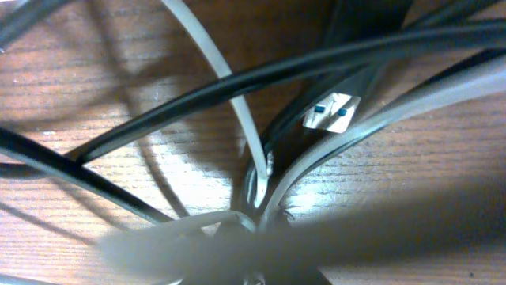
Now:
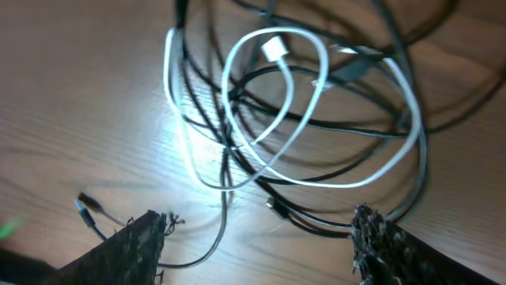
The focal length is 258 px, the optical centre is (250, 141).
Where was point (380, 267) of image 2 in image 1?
on the gripper
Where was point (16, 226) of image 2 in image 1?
out of view
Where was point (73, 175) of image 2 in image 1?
out of view
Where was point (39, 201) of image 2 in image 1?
out of view
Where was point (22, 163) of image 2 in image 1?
out of view
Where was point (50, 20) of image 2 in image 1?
out of view
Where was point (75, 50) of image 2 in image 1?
out of view
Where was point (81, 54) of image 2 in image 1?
out of view
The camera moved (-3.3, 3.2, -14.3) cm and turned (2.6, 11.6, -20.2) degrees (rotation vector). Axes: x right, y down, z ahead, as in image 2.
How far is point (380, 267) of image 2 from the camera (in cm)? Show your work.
In image 1: it moves with the camera, so can't triangulate
Depth ≈ 7.3 cm
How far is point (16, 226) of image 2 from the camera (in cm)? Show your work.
In image 1: out of view, so can't triangulate
Depth ≈ 32.2 cm
